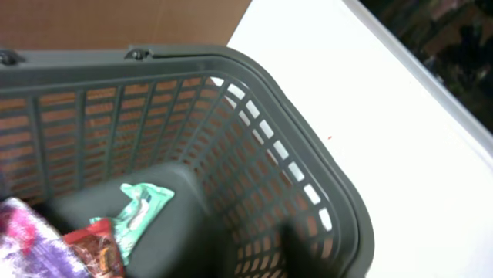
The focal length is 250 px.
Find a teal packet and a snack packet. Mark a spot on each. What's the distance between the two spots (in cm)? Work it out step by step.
Teal packet: pixel (149, 196), depth ≈ 40.7 cm
Snack packet: pixel (91, 242), depth ≈ 31.1 cm
Gap in the image plane ≈ 5.1 cm
Depth gap = 40.7 - 31.1 = 9.6 cm
Distance = √(gap in the image plane² + depth gap²) = √(5.1² + 9.6²) = 10.9 cm
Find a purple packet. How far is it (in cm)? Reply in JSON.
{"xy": [36, 255], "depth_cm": 26.7}
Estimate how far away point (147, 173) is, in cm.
42.9
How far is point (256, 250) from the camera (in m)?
0.395
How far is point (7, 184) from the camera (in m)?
0.261
